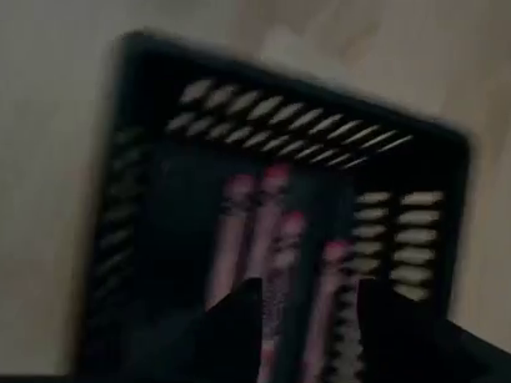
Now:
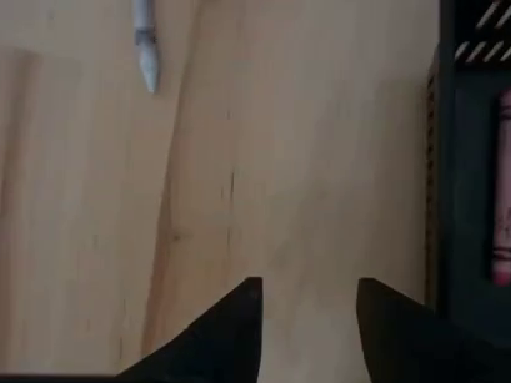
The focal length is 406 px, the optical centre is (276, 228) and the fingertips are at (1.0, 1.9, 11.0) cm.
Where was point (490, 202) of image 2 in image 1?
[195, 310]
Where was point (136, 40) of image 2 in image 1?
out of view
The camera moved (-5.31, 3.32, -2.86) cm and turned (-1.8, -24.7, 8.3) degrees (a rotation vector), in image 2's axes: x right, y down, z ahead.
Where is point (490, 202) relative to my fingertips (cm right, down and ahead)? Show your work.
Match in image 1: (195, 310)
Lens distortion: small
Corrected for the turn = (195, 310) rotated by (1.8, 24.7, -8.3) degrees = (384, 296)
Parallax in x = 384 − 490 = -106 px
Pixels from centre = 384 − 276 = 108 px
Depth = (focal length × move right − pixels from centre × move ahead) ÷ parallax = (406 × (-5.31) − 108 × (-2.86)) ÷ (-106) = (-2155.86 − (-308.88)) ÷ (-106) = -1846.98 ÷ (-106) = 17.4 cm
Right of the camera = (x − centre x) × depth ÷ focal length = (490 − 276) × 17.4 ÷ 406 = 9.2 cm
Down from the camera = (y − centre y) × depth ÷ focal length = (202 − 228) × 17.4 ÷ 406 = -1.1 cm
From the fingertips = (right, down, depth) − fingertips = (9.2, -1.1, 17.4) − (1.0, 1.9, 11.0) = (8.2, -3.0, 6.4) cm
Between the fingers? no
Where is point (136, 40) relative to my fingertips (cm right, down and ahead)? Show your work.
Match in image 1: out of view, so can't triangulate
Depth by eye ≈ 18.1 cm
Right of the camera = (x − centre x) × depth ÷ focal length = (136 − 276) × 18.1 ÷ 406 = -6.2 cm
Down from the camera = (y − centre y) × depth ÷ focal length = (40 − 228) × 18.1 ÷ 406 = -8.4 cm
From the fingertips = (right, down, depth) − fingertips = (-6.2, -8.4, 18.1) − (1.0, 1.9, 11.0) = (-7.2, -10.3, 7.1) cm
Between the fingers? no
